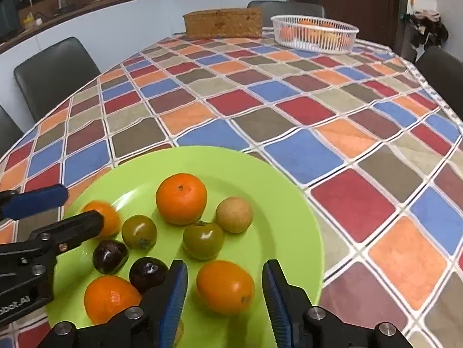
Would a 5 cm gap between the fingers be wide enough for the orange near (182,196)? True or false? Answer: True.
Compared with the white basket near (326,37), is the orange near (182,196) closer to the camera or farther from it? Answer: closer
Would getting the wicker box near (217,22) to the orange near (182,196) involve moving it closer to the camera or farther from the camera? Answer: closer
Moving the white basket near (326,37) horizontally to reach the orange near (182,196): right or left? Answer: left
